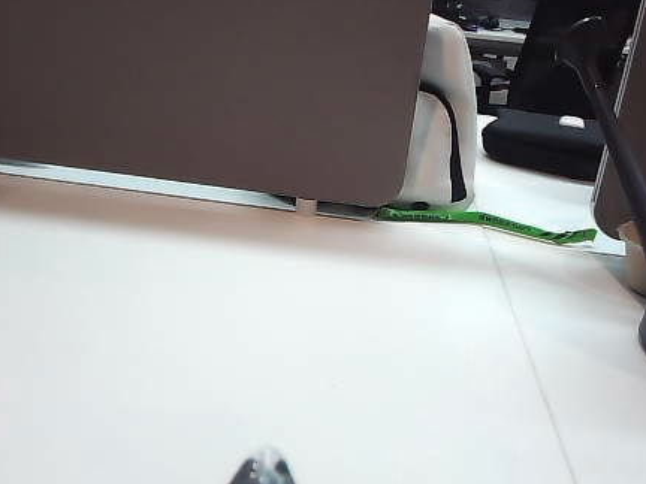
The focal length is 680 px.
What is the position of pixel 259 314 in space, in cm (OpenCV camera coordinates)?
(-4.9, 5.6, 53.3)

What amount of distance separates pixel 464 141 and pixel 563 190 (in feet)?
0.841

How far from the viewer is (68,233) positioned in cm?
63.5

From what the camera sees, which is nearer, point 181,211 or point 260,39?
point 260,39

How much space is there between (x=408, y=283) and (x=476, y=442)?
21.3 cm

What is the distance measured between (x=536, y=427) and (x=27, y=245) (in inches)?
17.34

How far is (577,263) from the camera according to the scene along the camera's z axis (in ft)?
2.320

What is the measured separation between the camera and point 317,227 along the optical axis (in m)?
0.715

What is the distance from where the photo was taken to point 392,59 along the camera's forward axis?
2.202ft

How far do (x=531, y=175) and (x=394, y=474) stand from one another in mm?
729

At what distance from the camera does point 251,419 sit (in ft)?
1.364

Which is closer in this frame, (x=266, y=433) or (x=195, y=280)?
(x=266, y=433)

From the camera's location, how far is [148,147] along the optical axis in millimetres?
732

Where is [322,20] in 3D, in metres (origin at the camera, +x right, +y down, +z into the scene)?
(-0.001, -0.220, 0.662)

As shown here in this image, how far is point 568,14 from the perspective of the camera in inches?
115.28

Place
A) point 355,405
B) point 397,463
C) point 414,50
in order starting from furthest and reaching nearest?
1. point 414,50
2. point 355,405
3. point 397,463

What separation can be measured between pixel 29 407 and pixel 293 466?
0.518 ft

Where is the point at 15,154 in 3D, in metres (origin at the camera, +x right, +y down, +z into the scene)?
(-0.338, -0.097, 0.750)

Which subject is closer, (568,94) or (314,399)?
(314,399)

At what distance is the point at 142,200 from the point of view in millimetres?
734

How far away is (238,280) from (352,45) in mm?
265

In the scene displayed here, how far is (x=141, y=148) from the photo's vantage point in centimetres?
73.4

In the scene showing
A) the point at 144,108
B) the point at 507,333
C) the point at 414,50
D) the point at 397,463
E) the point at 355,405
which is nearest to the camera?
the point at 397,463
